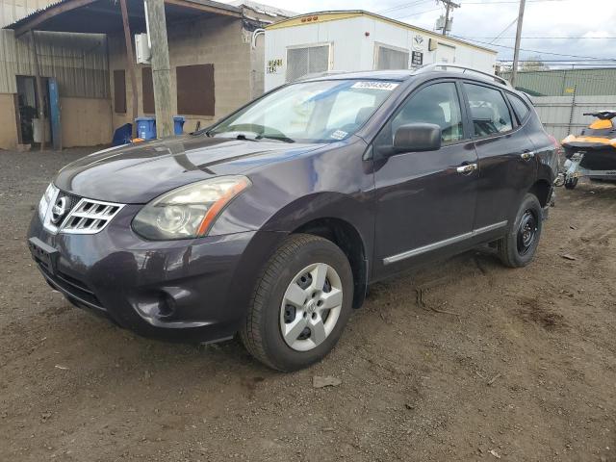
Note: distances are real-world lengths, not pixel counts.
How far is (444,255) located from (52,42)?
673 inches

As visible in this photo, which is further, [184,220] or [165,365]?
[165,365]

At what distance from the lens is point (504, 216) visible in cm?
445

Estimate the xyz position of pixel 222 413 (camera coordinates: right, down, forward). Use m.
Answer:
(-0.42, 0.90, 2.59)

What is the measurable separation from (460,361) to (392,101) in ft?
5.50

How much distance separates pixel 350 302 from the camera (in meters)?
3.14

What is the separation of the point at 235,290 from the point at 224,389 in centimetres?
63

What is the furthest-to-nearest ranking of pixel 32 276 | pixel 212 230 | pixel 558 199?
1. pixel 558 199
2. pixel 32 276
3. pixel 212 230

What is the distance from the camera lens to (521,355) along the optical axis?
3.28 meters

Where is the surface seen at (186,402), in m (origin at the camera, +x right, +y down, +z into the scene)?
(-0.62, 0.88, 2.67)

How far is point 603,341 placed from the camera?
3.52m

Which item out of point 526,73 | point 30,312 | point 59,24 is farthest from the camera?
point 526,73

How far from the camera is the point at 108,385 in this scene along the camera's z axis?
2803 millimetres

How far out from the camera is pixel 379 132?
126 inches

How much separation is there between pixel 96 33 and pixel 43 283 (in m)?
15.3

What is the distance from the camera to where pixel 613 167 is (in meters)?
9.25

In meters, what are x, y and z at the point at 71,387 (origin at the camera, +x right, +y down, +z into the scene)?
(-1.26, 0.83, 2.79)

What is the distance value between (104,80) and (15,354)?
16.9 m

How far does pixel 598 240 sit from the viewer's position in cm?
636

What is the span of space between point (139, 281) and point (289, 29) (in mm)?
9063

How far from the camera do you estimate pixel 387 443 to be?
7.91 ft

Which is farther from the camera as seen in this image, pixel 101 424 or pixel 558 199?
pixel 558 199

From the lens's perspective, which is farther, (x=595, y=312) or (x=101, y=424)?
(x=595, y=312)
